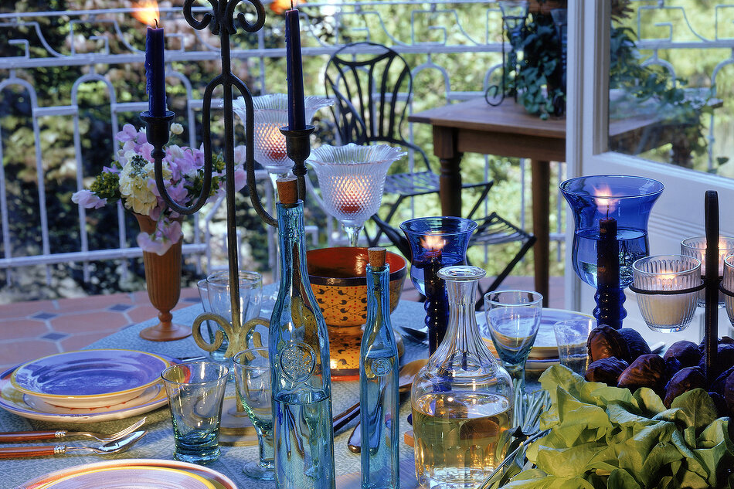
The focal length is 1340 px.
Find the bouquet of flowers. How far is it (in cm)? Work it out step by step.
Location: (144, 190)
Endpoints: (71, 196), (243, 169)
Apparent span = sqrt((243 - 71)^2 + (196 - 169)^2) = 174 px
Actual span: about 24.9 cm
Depth = focal length * actual span / apparent span = 1340 * 24.9 / 174 = 191.8 cm
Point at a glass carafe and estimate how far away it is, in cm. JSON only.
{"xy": [460, 399], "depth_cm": 143.6}
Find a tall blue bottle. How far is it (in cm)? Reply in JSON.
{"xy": [302, 396], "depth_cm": 135.6}
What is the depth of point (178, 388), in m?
1.514
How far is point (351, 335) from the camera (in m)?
1.793
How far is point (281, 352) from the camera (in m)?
1.358
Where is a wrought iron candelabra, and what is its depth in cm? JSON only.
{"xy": [229, 83], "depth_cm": 163.1}
